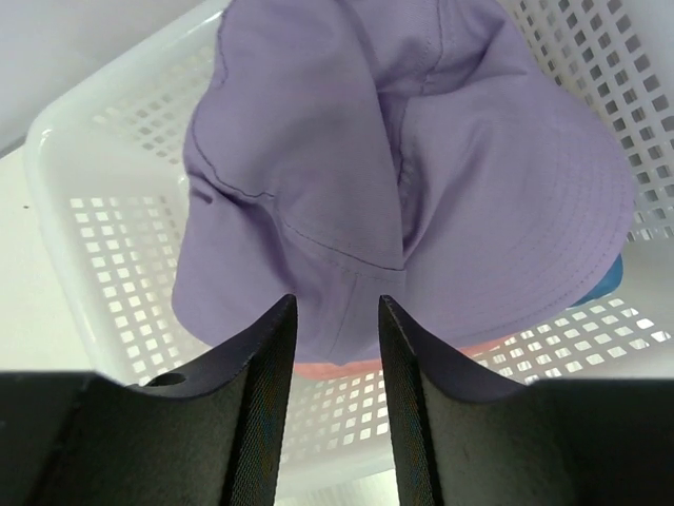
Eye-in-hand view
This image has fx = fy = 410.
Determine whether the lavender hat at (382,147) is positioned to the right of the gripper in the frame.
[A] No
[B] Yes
[B] Yes

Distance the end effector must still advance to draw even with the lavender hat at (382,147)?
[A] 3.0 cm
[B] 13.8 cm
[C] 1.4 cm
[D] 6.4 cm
[D] 6.4 cm

